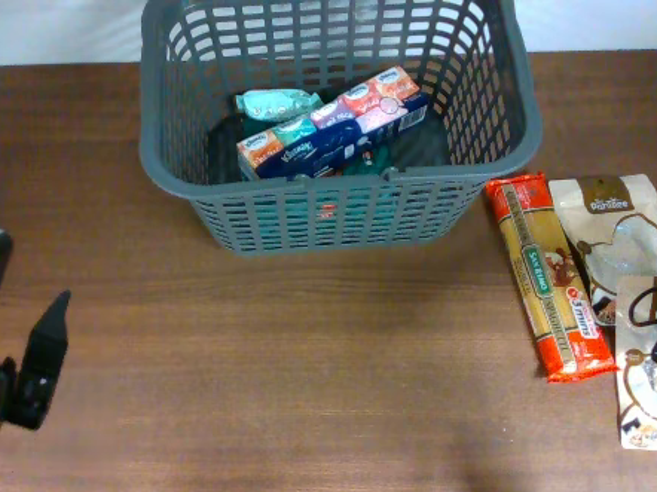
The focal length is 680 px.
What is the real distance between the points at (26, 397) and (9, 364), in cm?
4.3
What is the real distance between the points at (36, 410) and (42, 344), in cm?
5.1
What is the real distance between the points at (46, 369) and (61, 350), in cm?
2.0
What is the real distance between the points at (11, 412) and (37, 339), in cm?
6.1
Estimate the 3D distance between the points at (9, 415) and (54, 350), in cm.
6.3
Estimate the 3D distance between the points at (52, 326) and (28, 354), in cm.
2.0
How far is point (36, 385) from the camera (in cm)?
38.4
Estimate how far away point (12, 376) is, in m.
0.362
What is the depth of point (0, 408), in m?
0.366
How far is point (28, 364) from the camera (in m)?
0.383
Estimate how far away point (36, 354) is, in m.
0.378
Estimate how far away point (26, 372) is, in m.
0.378
